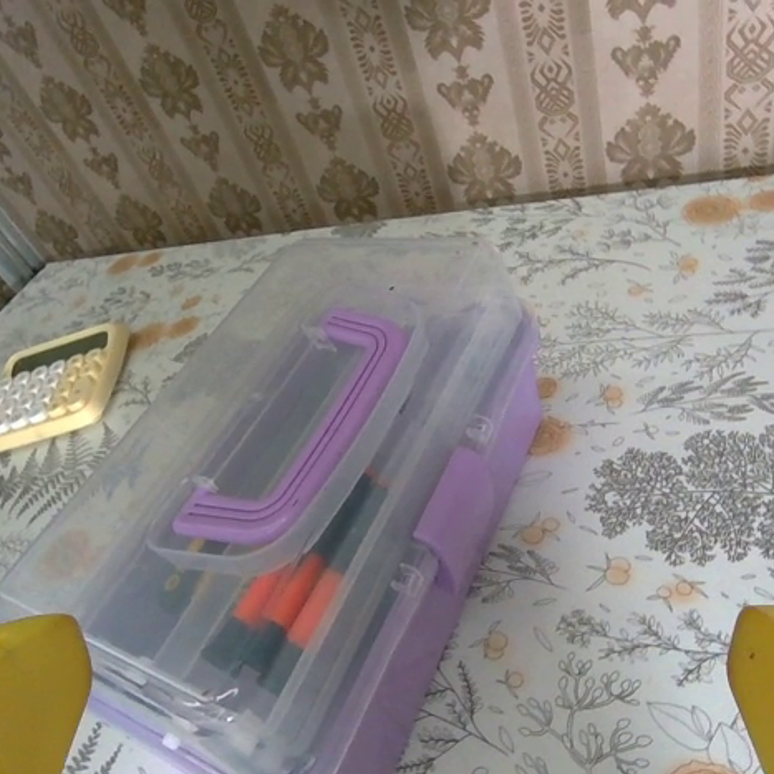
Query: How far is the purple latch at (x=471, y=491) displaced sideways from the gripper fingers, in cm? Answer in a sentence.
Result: The left/right displacement of the purple latch at (x=471, y=491) relative to the tool tip is 3.1 centimetres right.
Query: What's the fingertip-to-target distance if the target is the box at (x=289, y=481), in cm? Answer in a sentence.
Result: The distance separating the box at (x=289, y=481) from the fingertips is 16.4 centimetres.
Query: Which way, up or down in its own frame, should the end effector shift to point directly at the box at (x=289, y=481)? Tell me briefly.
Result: Shift down.
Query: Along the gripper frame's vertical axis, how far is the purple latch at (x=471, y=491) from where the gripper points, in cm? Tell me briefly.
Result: Go 8.6 centimetres down.
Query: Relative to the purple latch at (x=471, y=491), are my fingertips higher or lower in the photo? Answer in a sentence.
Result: The fingertips are lower in the photo.
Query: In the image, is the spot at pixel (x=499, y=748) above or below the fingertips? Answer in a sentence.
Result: The spot at pixel (x=499, y=748) appears below the fingertips in the image.
